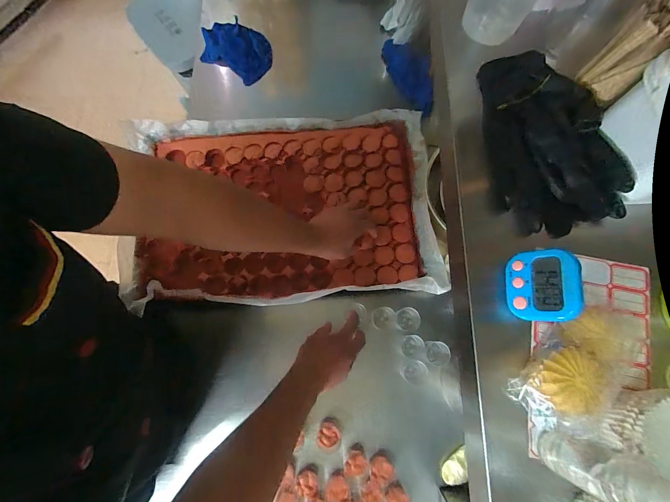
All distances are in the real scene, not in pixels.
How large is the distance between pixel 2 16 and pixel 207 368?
2.057 meters

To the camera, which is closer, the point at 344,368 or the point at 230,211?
the point at 230,211

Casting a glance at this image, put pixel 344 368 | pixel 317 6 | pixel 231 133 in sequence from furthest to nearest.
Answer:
pixel 317 6
pixel 231 133
pixel 344 368

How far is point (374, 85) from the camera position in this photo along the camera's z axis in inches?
45.29

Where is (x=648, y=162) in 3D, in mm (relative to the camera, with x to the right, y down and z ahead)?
(322, -91, 316)

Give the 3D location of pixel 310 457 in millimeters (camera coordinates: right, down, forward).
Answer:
(-45, 382, 569)

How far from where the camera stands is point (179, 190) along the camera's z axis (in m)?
0.352

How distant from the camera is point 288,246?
49.9cm

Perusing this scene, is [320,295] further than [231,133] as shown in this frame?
No

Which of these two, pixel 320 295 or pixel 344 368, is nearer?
pixel 344 368

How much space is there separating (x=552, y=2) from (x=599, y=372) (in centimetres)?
45.6

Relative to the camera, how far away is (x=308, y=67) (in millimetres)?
1114

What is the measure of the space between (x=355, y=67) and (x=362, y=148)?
0.589 m

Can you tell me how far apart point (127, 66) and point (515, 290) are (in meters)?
2.284

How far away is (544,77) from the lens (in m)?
0.368

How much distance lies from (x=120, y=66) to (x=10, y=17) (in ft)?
1.445

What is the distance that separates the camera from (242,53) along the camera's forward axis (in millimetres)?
754

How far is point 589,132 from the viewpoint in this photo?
1.140ft

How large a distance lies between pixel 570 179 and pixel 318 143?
0.483 meters

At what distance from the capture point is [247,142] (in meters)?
0.700

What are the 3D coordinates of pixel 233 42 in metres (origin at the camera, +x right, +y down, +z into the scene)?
(-0.252, -0.518, 0.763)

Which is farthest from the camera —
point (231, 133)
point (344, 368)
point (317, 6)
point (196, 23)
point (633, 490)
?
point (196, 23)

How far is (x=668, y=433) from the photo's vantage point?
24.2cm
